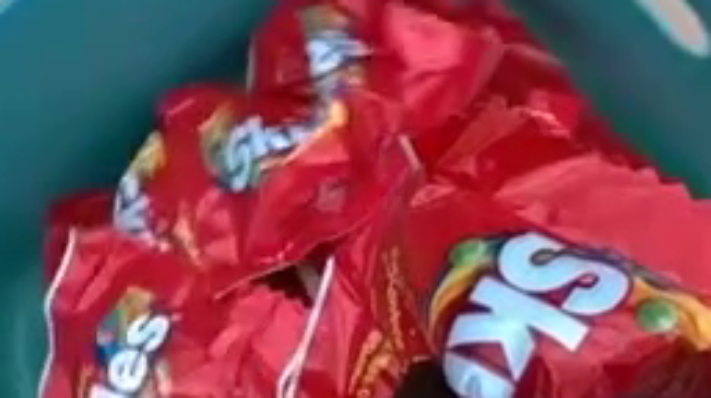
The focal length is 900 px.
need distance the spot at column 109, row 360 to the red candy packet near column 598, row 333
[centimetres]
13.4 centimeters
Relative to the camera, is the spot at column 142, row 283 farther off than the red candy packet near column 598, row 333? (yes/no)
yes
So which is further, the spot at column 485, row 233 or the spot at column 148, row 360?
the spot at column 148, row 360
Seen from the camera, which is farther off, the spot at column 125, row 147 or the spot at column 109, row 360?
the spot at column 125, row 147
